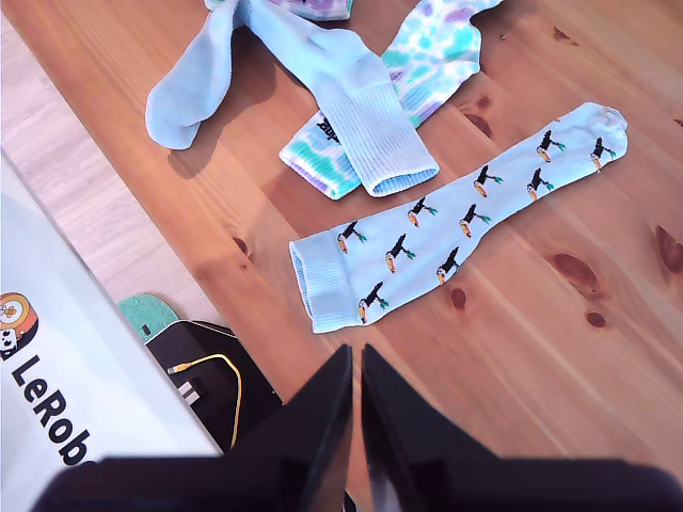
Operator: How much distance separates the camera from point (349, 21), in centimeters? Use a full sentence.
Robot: The distance between the lens and point (349, 21) is 47.7 cm.
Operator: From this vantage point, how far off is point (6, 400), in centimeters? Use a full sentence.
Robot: The estimated depth of point (6, 400) from the camera is 33.1 cm.
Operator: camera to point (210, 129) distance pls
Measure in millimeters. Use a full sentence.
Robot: Point (210, 129) lies at roughly 433 mm from the camera.
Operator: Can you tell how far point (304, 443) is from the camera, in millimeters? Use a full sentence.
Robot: Point (304, 443) appears at a camera distance of 82 mm.
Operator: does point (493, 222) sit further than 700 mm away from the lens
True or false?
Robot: false
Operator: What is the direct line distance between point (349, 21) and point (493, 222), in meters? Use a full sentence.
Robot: The estimated distance from point (493, 222) to point (349, 21) is 0.253 m.
